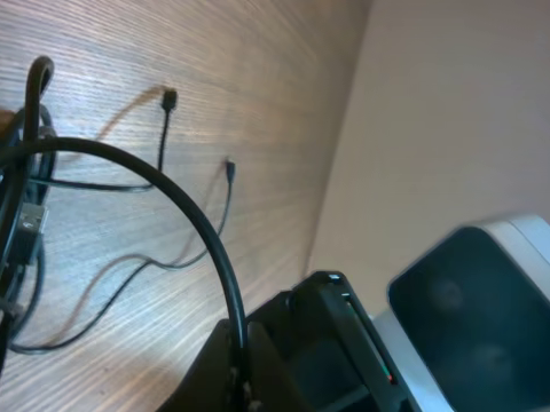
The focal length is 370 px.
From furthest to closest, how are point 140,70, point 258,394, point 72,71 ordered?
point 140,70 → point 72,71 → point 258,394

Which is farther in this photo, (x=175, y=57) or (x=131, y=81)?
(x=175, y=57)

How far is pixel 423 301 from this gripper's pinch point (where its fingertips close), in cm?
5.9

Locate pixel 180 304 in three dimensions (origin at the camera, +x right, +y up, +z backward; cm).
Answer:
(-9.9, -10.3, -38.0)

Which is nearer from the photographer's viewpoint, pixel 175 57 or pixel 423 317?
pixel 423 317

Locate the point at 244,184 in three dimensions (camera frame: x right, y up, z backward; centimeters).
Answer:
(-3.7, 2.5, -44.7)

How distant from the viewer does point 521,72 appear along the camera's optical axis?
755 millimetres

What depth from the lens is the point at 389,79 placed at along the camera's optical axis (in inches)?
33.01

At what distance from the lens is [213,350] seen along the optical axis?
0.238 feet

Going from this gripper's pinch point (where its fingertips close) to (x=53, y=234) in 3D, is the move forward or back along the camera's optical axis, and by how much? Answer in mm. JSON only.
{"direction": "forward", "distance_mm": 112}

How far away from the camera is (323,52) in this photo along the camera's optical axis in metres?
0.591

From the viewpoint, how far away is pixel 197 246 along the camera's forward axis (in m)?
0.380

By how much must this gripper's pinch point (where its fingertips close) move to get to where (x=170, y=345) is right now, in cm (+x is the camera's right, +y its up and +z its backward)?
(-10.2, -11.3, -28.9)

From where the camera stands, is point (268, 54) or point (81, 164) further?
point (268, 54)

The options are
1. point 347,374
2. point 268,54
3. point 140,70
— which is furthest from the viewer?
point 268,54

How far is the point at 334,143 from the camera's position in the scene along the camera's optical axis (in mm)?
855

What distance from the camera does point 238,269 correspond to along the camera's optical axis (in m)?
0.510

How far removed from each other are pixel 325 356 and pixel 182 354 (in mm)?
346

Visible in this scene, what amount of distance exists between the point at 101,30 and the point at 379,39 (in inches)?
29.92

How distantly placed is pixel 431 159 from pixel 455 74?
0.177m

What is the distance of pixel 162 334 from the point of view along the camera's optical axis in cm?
36.2

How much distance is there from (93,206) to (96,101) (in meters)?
0.067

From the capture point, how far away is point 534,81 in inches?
29.54

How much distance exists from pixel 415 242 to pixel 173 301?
0.654 metres

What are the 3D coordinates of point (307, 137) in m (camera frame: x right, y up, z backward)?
(0.054, 0.116, -0.643)

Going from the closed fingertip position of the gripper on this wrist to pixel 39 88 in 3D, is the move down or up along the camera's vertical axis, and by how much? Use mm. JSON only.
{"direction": "up", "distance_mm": 89}

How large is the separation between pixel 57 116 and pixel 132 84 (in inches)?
2.30
